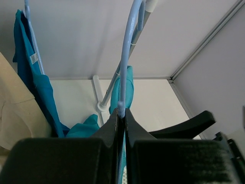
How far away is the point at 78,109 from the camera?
0.659 m

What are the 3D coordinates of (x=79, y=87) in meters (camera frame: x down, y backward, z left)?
(-0.027, -0.731, 0.217)

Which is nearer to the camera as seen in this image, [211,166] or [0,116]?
[211,166]

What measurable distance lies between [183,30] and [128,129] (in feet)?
2.568

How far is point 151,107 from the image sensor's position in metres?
0.828

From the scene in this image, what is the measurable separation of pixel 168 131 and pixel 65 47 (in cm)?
52.6

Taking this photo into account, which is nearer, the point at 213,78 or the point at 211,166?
the point at 211,166

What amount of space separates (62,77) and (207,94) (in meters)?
0.810

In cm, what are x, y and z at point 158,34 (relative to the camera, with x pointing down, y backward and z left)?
(-27.6, -70.3, -16.1)

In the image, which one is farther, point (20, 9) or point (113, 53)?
point (113, 53)

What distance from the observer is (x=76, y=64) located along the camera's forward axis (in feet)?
2.243

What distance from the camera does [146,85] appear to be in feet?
2.998

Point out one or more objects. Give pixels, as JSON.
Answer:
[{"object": "shirt", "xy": [129, 90]}, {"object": "light blue wire hanger", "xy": [125, 69]}]

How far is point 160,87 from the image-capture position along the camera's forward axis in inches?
37.57

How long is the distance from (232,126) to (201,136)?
0.562ft

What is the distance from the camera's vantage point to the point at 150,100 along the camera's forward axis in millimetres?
852

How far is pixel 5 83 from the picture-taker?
0.208 m

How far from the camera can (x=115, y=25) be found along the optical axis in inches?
23.05
